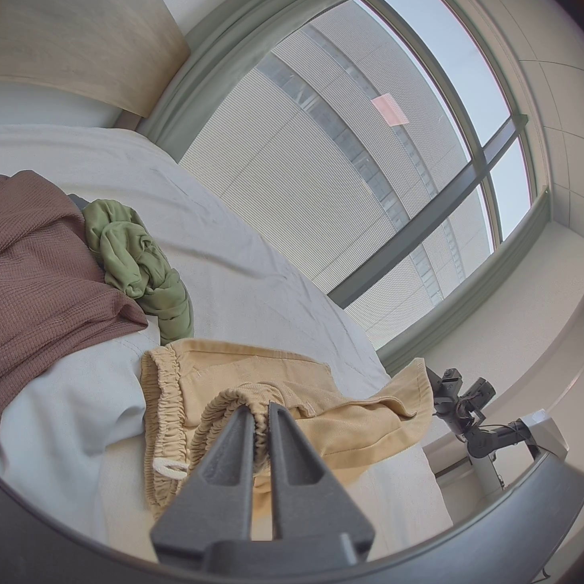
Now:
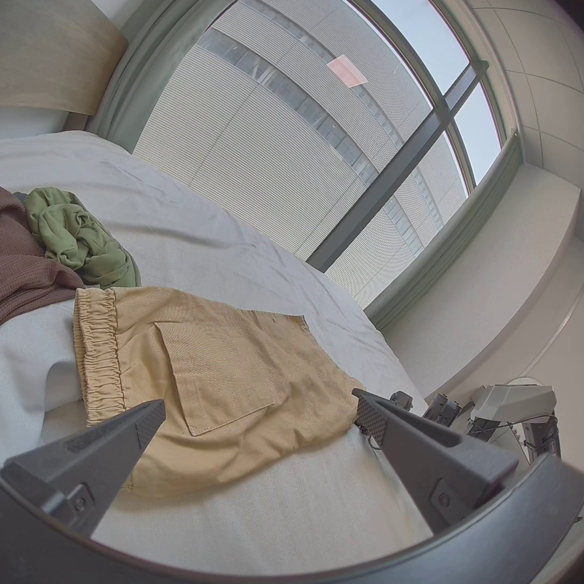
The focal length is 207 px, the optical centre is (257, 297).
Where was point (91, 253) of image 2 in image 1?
[152, 283]
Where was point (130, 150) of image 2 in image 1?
[177, 160]
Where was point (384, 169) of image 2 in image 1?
[416, 215]
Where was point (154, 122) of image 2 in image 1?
[204, 137]
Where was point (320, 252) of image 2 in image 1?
[342, 288]
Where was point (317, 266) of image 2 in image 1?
[338, 302]
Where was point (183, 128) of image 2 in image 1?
[231, 148]
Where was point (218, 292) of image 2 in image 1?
[255, 328]
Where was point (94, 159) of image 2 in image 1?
[145, 165]
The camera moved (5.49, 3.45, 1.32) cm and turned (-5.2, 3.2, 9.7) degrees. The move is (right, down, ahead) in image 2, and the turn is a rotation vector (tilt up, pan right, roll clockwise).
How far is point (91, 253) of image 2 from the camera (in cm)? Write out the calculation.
Match in image 1: (152, 283)
Lens distortion: too large to triangulate
Depth ~ 19.2 cm
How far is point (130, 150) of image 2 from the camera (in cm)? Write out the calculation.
Match in image 1: (177, 160)
Lens distortion: too large to triangulate
Depth ~ 77.1 cm
